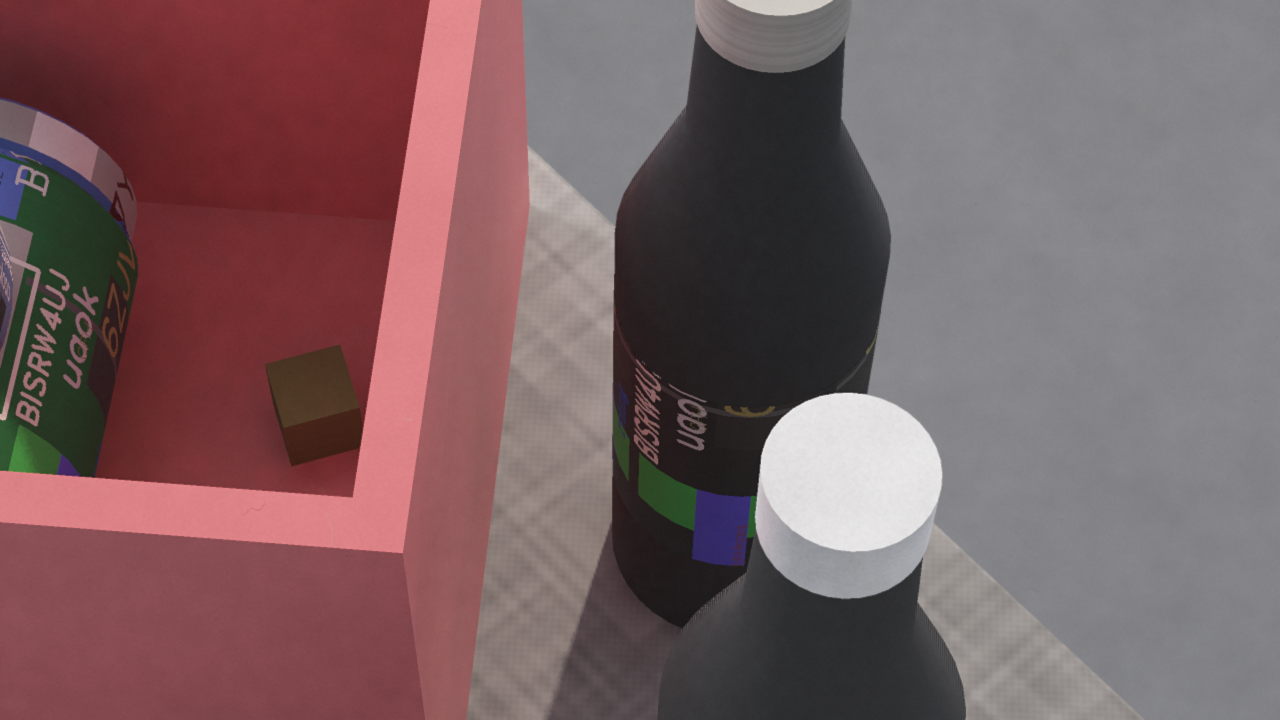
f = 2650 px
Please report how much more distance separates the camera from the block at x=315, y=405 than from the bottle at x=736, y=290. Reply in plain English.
My estimate is 135 mm.
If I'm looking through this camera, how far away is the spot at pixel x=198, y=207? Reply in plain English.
I'd say 741 mm.
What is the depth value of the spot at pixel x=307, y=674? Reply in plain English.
I'd estimate 547 mm.
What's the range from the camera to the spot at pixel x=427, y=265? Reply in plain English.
Estimated at 531 mm.
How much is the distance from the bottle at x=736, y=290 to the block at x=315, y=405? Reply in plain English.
Close to 172 mm.
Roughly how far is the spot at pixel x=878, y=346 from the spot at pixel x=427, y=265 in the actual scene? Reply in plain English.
Just about 1209 mm.
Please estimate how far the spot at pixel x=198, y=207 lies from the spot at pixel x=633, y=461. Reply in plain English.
They're about 180 mm apart.
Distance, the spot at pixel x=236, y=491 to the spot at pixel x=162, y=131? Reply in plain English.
Roughly 232 mm in a straight line.
